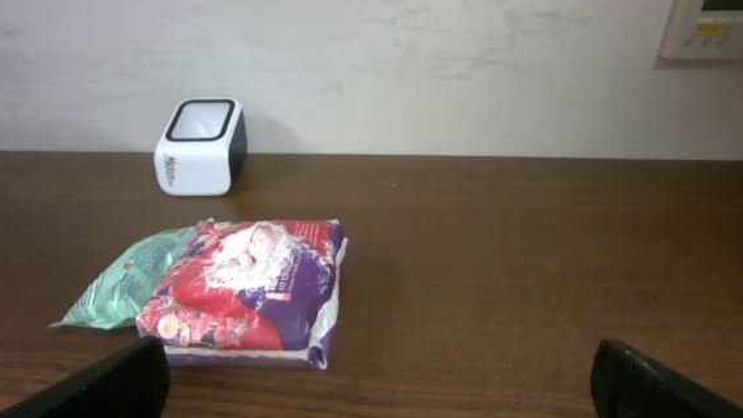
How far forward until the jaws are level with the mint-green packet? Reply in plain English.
172 mm more.
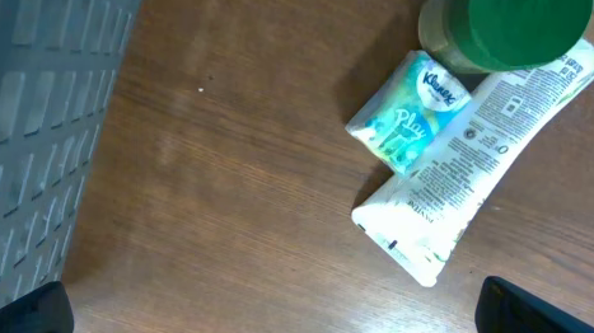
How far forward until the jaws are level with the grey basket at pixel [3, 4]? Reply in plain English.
57 mm more.
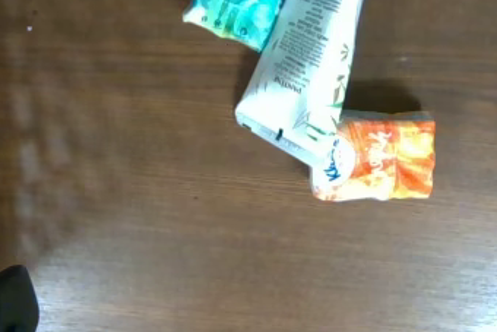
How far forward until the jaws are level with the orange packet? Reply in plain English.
181 mm more.
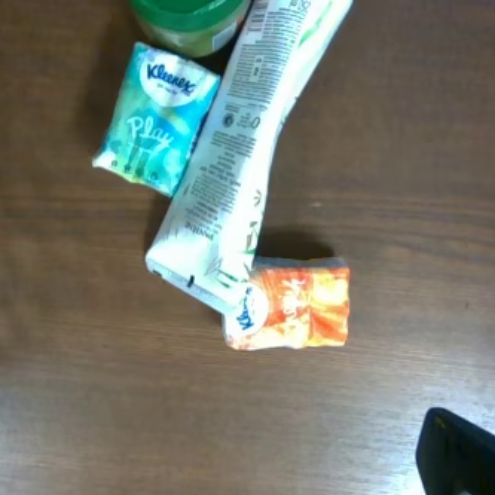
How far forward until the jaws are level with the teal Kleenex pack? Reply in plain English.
214 mm more.
